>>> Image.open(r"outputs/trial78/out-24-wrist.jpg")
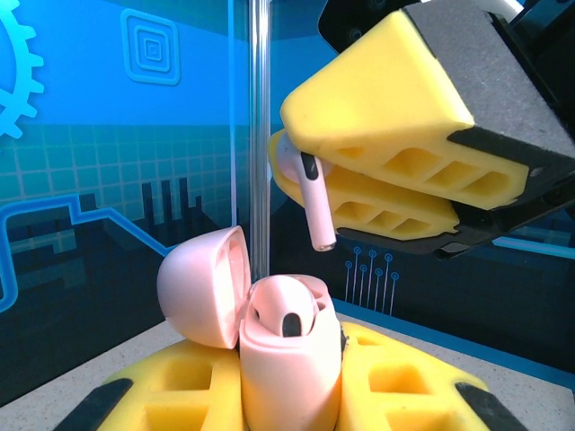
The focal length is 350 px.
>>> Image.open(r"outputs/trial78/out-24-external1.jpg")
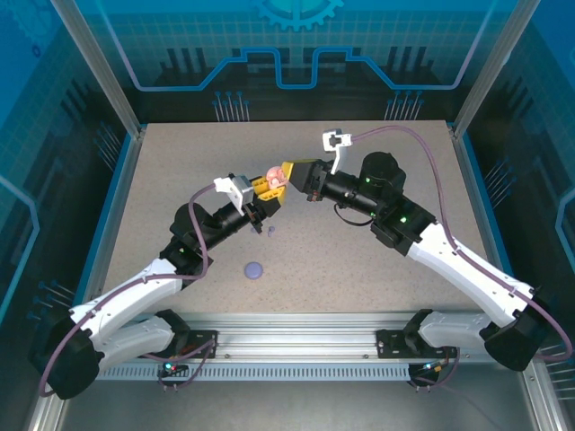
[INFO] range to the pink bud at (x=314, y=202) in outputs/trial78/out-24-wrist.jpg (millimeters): 81
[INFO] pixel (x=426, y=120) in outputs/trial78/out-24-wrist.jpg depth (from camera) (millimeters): 71
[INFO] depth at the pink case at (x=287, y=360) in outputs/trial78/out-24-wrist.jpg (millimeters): 67
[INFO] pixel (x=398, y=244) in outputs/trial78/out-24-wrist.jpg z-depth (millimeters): 119
